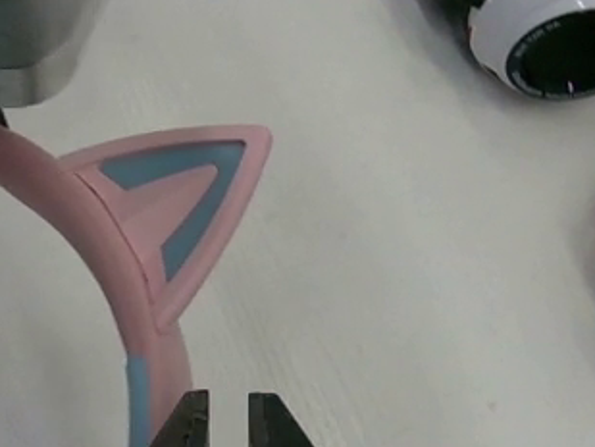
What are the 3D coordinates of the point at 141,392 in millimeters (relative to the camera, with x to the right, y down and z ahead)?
(-34, 36, 159)

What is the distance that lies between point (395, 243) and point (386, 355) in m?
0.06

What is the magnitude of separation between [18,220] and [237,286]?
0.370 feet

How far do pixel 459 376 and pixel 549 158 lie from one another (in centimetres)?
13.0

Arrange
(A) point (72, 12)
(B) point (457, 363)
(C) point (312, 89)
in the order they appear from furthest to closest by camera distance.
(C) point (312, 89), (B) point (457, 363), (A) point (72, 12)

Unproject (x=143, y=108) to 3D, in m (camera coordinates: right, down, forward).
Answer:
(-0.080, -0.059, 0.392)

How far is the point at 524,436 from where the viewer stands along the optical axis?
0.37 m

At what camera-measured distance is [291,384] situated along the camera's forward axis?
14.19 inches

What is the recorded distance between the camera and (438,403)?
1.208ft

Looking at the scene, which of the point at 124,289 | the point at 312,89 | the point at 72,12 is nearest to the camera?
the point at 72,12

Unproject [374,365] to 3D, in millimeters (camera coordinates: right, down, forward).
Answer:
(37, 69, 369)

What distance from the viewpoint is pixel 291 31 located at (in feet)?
1.37

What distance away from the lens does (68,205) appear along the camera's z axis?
175 millimetres

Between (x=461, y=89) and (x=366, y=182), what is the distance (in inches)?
3.04

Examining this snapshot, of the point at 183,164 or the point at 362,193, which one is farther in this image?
the point at 362,193

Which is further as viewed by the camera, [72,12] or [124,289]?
[124,289]

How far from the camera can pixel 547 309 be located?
39.2cm

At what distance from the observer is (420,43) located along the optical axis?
1.404 ft

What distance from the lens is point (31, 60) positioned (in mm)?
65

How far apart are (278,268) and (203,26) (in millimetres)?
139

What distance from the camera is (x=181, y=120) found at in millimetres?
393

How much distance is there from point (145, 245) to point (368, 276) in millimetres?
227
